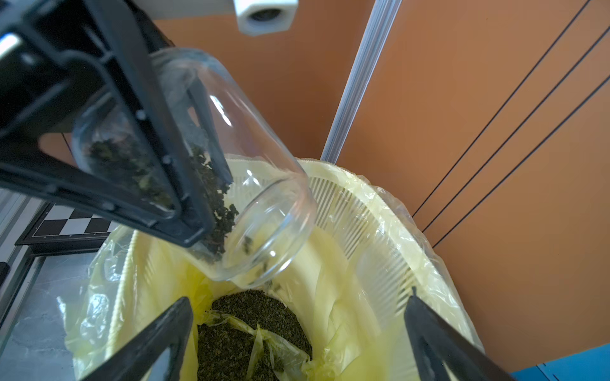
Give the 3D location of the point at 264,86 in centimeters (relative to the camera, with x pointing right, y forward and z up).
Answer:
(-8.9, 55.9, 24.3)

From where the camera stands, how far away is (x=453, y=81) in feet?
1.36

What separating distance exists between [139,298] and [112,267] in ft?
0.08

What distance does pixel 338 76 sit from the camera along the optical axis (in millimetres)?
617

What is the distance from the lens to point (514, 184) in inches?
13.58

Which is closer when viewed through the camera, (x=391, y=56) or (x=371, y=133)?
(x=391, y=56)

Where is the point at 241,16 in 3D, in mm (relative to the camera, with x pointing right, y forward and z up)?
(-29, 111, 82)

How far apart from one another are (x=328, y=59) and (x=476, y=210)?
0.47 m

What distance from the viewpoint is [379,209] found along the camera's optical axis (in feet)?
0.84

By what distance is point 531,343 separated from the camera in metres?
0.33

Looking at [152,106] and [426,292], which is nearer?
[152,106]

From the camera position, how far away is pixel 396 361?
19.8 centimetres

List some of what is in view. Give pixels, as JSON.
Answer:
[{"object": "open jar", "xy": [264, 198]}]

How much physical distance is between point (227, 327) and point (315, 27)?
0.62 metres

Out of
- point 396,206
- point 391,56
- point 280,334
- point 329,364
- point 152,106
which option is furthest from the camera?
point 391,56

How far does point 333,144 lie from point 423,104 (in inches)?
12.59

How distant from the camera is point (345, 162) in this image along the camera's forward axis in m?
0.74

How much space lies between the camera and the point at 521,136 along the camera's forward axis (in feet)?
1.09
